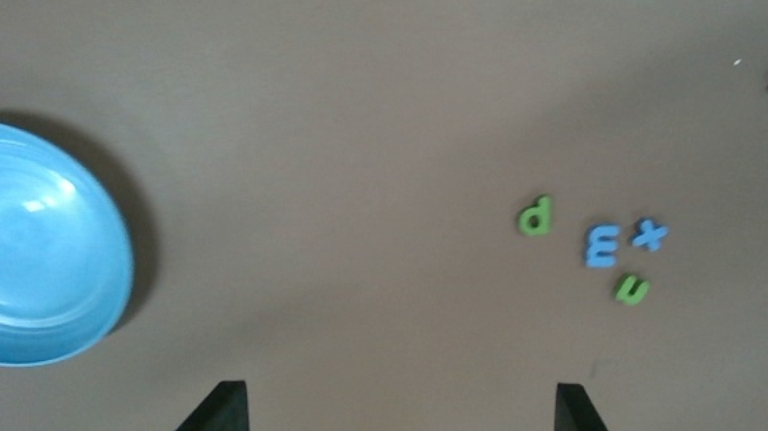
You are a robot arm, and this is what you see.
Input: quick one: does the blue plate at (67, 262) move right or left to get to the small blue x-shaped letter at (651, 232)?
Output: right
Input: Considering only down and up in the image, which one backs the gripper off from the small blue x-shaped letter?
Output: down
